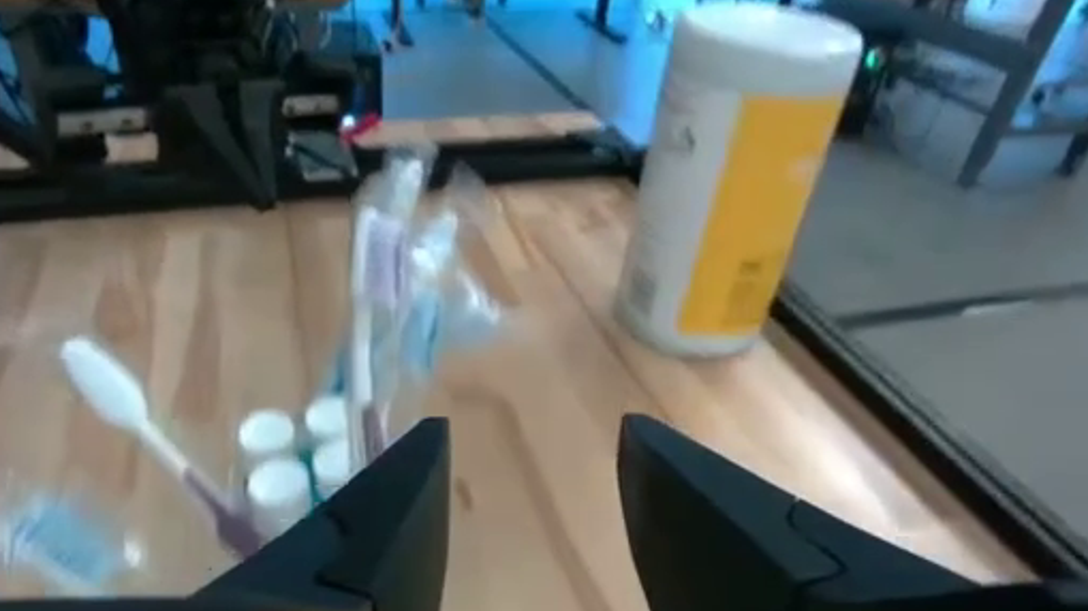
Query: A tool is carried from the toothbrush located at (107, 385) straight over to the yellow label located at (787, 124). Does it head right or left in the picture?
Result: right
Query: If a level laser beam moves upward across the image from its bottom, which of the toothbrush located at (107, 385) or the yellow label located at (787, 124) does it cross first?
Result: the toothbrush
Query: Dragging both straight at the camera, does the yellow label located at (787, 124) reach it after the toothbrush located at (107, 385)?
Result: yes
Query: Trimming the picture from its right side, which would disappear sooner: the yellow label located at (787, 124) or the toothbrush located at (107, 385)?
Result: the yellow label
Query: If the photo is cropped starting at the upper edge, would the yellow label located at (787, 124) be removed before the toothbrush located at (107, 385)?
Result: yes
